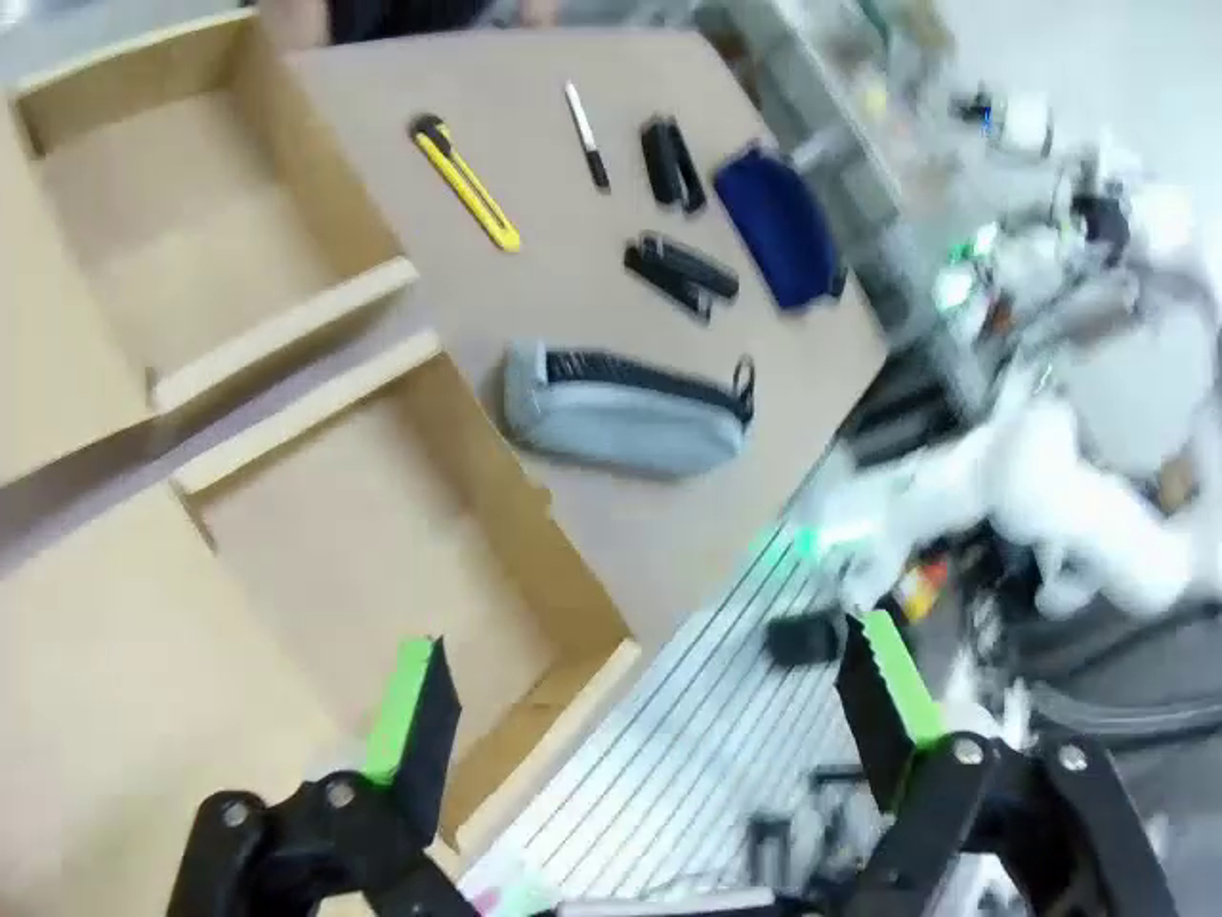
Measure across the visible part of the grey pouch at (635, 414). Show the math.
Actual size ≈ 21.1 cm
Edge pixels: (500, 406), (752, 422)
Size in the image = √((752 − 500)² + (422 − 406)²) = 253 px
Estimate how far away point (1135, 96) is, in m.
2.073
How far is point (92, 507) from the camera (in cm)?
31.5
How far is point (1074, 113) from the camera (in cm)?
230.5
